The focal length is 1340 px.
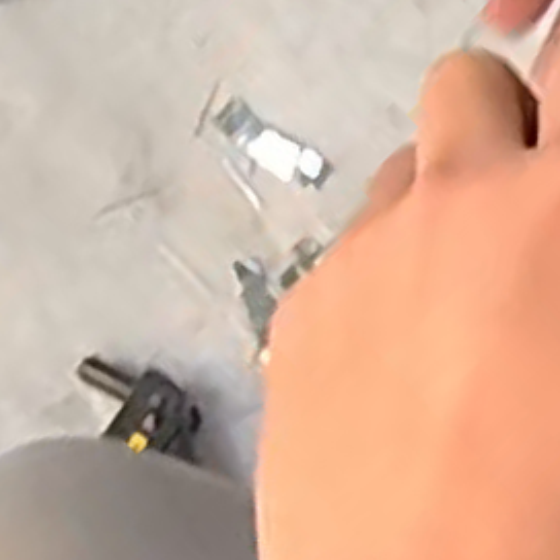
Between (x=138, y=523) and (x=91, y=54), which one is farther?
(x=91, y=54)

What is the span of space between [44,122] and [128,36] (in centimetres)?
8.2

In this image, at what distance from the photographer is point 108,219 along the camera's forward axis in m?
0.86

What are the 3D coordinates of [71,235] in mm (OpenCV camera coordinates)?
(-129, -28, 861)

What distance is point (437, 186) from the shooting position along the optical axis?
0.722 ft

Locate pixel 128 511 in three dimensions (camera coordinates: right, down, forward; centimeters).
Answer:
(-4.0, 6.2, 36.3)

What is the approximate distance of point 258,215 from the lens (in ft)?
2.82

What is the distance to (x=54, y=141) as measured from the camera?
88.2 centimetres

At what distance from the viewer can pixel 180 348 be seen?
825 millimetres

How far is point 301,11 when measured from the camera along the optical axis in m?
0.92

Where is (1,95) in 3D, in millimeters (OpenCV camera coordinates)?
(-179, -119, 894)

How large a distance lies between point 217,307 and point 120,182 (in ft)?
0.35

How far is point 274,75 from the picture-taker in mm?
901

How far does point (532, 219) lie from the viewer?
0.20 metres

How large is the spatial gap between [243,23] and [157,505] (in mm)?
594

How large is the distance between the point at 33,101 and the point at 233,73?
0.425 feet

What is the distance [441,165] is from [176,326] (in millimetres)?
616

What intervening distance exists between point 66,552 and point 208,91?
0.57 meters

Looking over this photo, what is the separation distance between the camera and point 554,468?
188 mm
